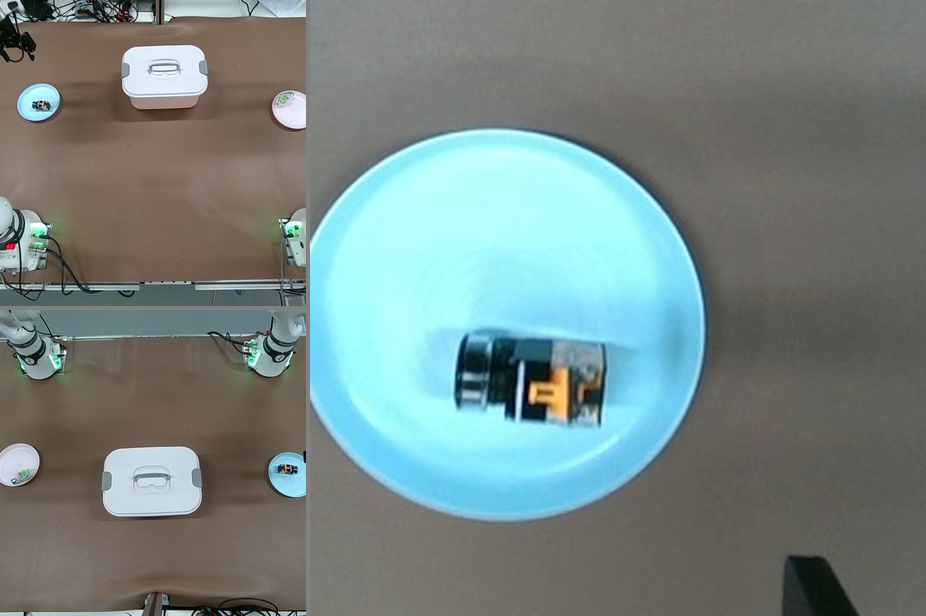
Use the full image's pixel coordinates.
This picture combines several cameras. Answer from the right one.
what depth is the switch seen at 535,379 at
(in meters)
~0.362 m
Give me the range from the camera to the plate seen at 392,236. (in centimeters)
~37.2 cm
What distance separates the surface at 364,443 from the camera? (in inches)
~15.5 in
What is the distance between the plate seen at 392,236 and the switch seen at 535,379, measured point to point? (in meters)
~0.092 m
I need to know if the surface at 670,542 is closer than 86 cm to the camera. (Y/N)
Y
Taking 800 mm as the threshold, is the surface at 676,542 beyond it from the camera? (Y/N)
N
